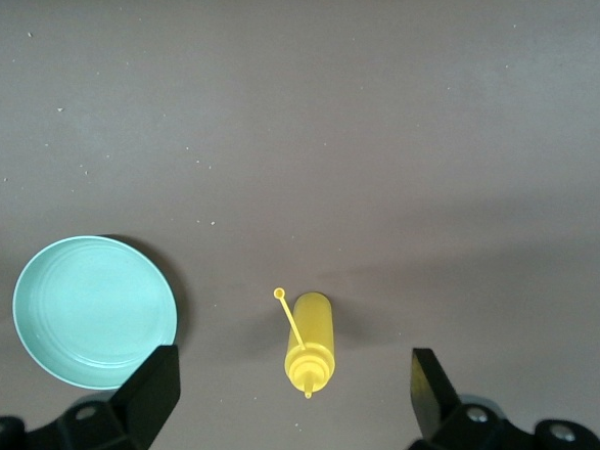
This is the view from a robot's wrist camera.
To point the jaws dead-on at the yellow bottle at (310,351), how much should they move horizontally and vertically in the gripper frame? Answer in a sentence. To line the gripper up with the yellow bottle at (310,351) in its own frame, it should move 0.002 meters to the left and 0.092 meters down.
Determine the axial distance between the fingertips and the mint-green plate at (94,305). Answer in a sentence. The mint-green plate at (94,305) lies ahead of the gripper tips, along the gripper axis, by 0.329 meters.
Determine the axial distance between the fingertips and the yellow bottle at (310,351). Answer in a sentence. The yellow bottle at (310,351) lies ahead of the gripper tips, along the gripper axis, by 0.192 meters.
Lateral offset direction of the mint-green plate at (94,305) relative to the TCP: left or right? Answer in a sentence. Compared with the jaws, the mint-green plate at (94,305) is off to the left.
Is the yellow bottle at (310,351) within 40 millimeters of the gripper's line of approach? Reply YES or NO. NO.
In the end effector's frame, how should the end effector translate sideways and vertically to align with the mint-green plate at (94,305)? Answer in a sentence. In the gripper's frame, pointing the fingers straight at the mint-green plate at (94,305) calls for a shift of 0.280 meters to the left and 0.097 meters down.
